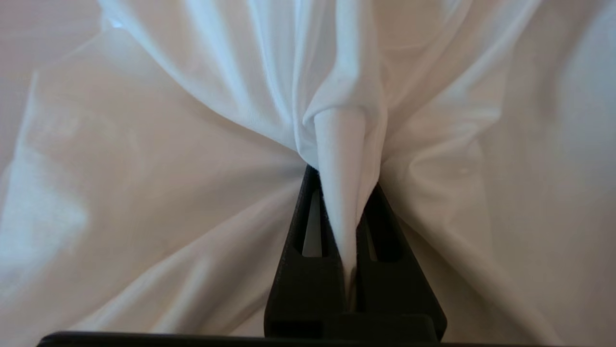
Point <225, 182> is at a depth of 142 mm.
